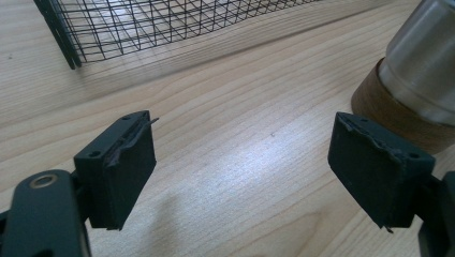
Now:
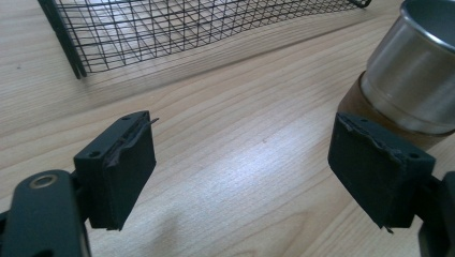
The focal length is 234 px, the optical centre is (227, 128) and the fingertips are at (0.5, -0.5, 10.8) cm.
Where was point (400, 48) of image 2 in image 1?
[429, 29]
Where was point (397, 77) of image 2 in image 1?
[424, 62]
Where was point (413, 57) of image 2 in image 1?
[445, 38]
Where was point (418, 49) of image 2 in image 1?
[452, 28]
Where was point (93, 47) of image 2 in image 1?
[89, 36]
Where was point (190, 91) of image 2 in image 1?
[192, 82]
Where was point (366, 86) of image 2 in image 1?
[385, 74]
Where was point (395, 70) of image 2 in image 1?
[421, 54]
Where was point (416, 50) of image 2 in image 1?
[450, 30]
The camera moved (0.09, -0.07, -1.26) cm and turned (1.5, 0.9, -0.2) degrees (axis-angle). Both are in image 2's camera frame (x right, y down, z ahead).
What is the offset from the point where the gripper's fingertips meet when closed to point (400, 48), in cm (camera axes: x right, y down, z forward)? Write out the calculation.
Same point in image 1: (429, 29)
Lens distortion: small
Corrected for the turn = (429, 29) rotated by (-1.5, -0.9, 0.2) degrees = (421, 38)
Shift in x = 421 − 400 = 21 px
Pixels from centre = 421 − 227 = 194 px
Depth = (focal length × move right − pixels from centre × move ahead) / shift = (234 × 0.09 − 194 × (-1.26)) / 21 = (21.06 − (-244.44)) / 21 = 265.5 / 21 = 12.6 cm
Right of the camera ≈ 9.5 cm
Down from the camera ≈ -4.4 cm
From the fingertips = (right, down, depth) − fingertips = (9.5, -4.4, 12.6) − (0.5, -0.5, 10.8) = (9.0, -3.9, 1.8) cm
Between the fingers? no
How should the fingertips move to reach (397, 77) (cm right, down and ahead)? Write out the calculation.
Same point in image 1: (424, 62)
Lens distortion: small
Corrected for the turn = (424, 62) rotated by (-1.5, -0.9, 0.2) degrees = (417, 70)
Shift in x = 417 − 397 = 20 px
Pixels from centre = 417 − 227 = 190 px
Depth = (focal length × move right − pixels from centre × move ahead) / shift = (234 × 0.09 − 190 × (-1.26)) / 20 = (21.06 − (-239.4)) / 20 = 260.46 / 20 = 13.0 cm
Right of the camera ≈ 9.6 cm
Down from the camera ≈ -2.9 cm
From the fingertips = (right, down, depth) − fingertips = (9.6, -2.9, 13.0) − (0.5, -0.5, 10.8) = (9.1, -2.4, 2.2) cm
Between the fingers? no
